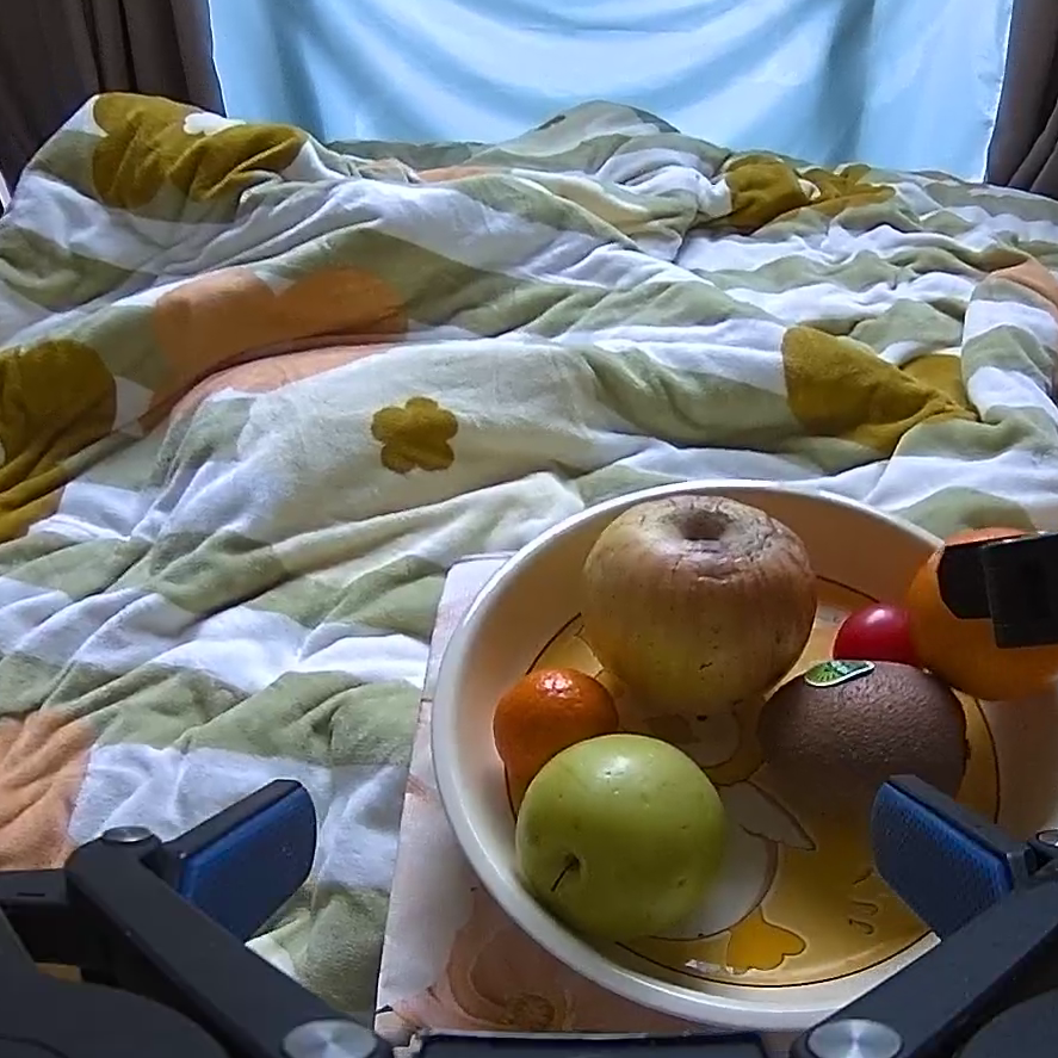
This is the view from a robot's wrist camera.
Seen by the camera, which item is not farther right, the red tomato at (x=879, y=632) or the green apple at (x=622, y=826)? the green apple
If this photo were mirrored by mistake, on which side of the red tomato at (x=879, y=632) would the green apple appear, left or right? right
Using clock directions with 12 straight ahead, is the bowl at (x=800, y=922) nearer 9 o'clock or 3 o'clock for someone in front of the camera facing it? 9 o'clock
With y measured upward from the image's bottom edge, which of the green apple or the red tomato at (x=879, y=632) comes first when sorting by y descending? the red tomato
